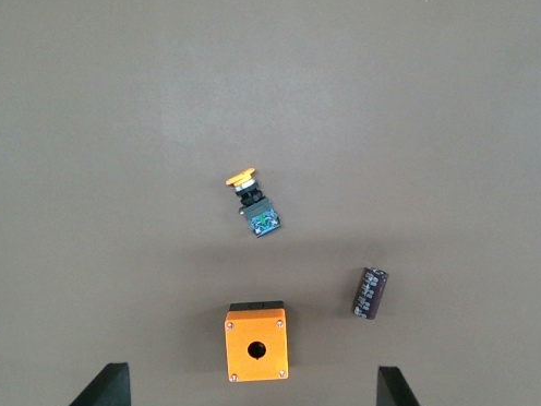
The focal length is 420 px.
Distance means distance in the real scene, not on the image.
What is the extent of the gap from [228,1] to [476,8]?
0.992ft

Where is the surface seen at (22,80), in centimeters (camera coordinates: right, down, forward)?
(-30.1, -14.9, 52.7)

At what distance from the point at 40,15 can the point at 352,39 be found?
0.38 metres

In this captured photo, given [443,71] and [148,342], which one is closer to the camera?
[443,71]

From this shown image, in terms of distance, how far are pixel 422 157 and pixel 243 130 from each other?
9.03 inches

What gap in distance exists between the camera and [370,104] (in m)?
0.53

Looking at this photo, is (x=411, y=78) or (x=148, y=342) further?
(x=148, y=342)

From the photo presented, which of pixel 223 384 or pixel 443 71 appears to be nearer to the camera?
pixel 443 71

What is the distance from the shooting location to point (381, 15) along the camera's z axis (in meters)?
0.52

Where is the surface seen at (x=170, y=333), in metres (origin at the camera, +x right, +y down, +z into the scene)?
(-0.133, 0.174, 0.559)

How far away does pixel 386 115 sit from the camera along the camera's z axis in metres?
0.53

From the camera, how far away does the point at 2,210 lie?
1.782 ft

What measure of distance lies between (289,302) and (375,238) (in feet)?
0.46

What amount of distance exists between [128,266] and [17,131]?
214 millimetres

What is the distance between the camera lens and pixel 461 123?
1.740ft

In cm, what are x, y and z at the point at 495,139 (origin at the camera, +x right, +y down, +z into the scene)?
(28.8, -8.2, 53.2)

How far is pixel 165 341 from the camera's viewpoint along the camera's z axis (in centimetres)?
56.0

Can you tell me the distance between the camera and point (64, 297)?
1.819 feet

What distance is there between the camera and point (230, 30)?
0.52 meters

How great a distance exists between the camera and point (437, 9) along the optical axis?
517mm

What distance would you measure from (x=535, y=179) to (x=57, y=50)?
62.1 cm
